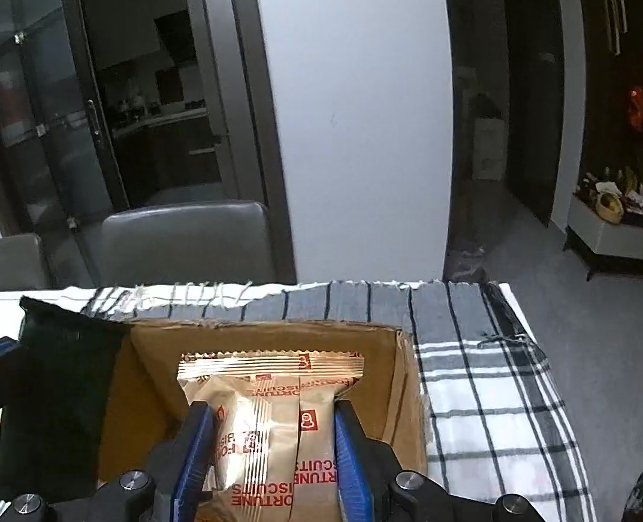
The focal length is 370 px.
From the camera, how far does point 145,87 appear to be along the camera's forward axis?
3.23 m

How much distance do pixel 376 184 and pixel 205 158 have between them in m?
2.37

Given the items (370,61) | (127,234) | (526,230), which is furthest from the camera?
(526,230)

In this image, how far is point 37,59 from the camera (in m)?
1.10

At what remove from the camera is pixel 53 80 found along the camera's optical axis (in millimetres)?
1170

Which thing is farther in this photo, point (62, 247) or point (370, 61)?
point (62, 247)

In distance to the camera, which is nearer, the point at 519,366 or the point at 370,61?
the point at 519,366

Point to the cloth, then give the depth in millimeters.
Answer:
(493, 408), 355 millimeters

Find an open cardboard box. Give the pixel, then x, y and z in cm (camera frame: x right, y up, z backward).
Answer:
(409, 408), at (5.6, -8.8, -20.9)

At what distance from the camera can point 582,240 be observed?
6.275 feet

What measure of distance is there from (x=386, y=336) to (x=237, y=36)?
1253mm

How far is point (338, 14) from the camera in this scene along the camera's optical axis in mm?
990

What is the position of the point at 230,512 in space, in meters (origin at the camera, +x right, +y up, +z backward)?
(-0.024, -0.071, -0.085)

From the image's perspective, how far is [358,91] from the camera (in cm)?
112.4

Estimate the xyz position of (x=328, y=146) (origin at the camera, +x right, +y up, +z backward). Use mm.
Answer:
(32, 394, -1230)

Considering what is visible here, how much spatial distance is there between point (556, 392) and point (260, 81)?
3.850 feet

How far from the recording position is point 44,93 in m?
1.20

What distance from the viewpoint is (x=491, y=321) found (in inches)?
18.85

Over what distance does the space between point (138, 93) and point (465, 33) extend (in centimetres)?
322.2
